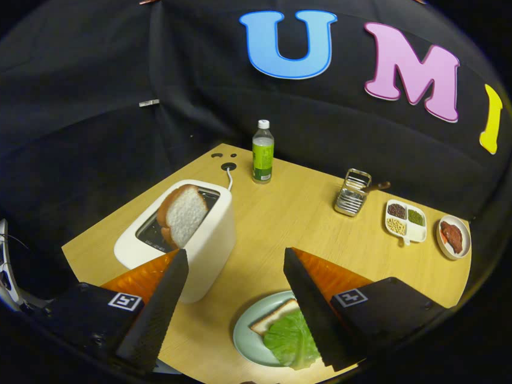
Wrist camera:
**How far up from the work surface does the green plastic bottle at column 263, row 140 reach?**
21.1 cm

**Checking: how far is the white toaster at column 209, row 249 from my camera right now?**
27.4 cm

